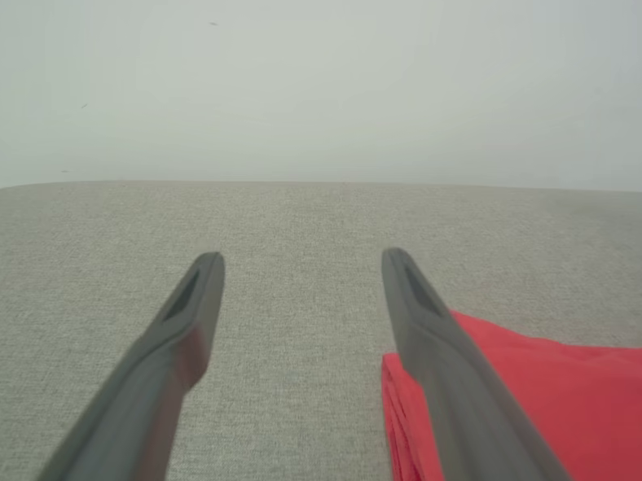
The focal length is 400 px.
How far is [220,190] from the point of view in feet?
1.536

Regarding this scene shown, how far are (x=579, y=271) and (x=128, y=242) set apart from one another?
40.0 cm

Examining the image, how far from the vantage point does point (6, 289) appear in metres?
0.303

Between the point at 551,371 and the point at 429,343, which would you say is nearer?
the point at 429,343

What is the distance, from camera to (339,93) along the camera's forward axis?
614 millimetres

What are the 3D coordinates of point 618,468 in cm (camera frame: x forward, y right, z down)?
(18.6, 14.3, 11.0)

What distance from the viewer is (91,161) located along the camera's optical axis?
666 millimetres

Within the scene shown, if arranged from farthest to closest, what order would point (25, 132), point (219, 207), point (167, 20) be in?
point (25, 132)
point (167, 20)
point (219, 207)

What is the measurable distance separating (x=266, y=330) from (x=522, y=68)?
58.1 centimetres

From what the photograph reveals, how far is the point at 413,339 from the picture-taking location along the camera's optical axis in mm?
82

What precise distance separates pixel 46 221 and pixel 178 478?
1.030 ft

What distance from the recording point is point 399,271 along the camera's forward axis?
9.6cm

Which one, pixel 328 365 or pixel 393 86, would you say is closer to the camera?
pixel 328 365

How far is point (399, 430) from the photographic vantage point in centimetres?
21.0

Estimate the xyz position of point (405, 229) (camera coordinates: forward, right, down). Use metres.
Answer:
(0.390, 0.082, -0.012)

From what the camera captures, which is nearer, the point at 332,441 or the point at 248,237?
the point at 332,441

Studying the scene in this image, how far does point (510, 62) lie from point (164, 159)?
1.884 feet

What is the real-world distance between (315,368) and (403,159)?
0.502m

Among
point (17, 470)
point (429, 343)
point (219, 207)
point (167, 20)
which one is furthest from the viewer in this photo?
point (167, 20)

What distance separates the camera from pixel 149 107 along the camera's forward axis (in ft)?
2.034

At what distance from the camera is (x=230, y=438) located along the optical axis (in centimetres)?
21.3

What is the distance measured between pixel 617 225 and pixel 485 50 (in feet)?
1.071

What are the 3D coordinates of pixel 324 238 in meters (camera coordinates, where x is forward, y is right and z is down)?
(0.372, 0.003, -0.003)
